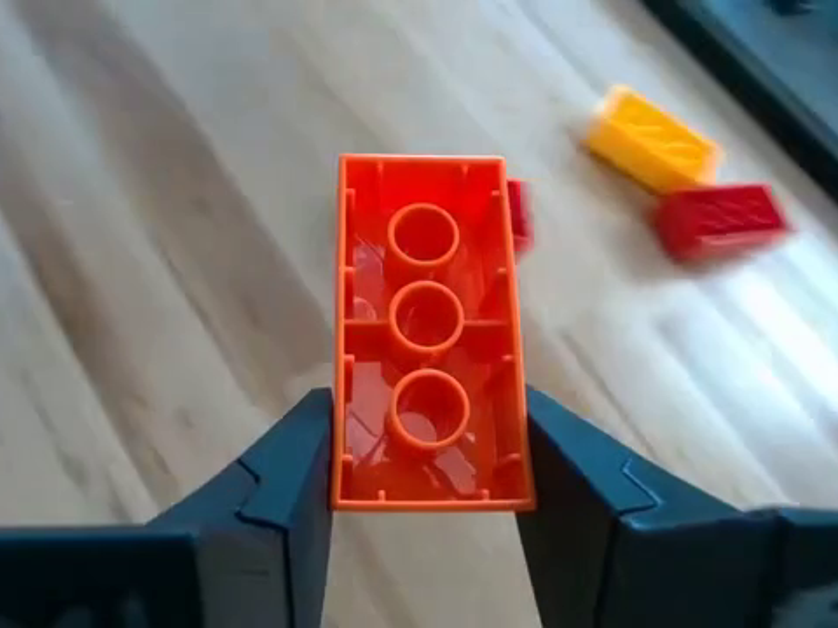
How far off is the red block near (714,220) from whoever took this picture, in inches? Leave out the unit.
11.2
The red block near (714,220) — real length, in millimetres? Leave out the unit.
69
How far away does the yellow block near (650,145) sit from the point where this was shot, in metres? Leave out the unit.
0.295
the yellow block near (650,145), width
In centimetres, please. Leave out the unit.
3.7
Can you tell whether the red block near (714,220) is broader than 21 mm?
Yes.
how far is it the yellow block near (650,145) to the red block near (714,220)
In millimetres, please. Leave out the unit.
51
